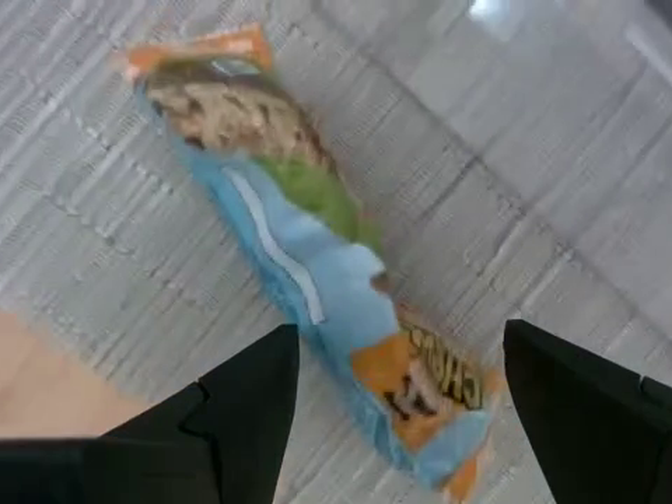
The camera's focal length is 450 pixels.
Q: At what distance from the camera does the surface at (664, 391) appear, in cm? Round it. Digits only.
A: 7
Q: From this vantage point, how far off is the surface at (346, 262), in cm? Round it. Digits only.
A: 9
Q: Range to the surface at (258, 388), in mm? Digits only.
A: 76
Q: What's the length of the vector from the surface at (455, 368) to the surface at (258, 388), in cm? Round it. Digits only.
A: 5
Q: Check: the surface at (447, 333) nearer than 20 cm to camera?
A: Yes.
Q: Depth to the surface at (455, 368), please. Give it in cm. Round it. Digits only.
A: 10
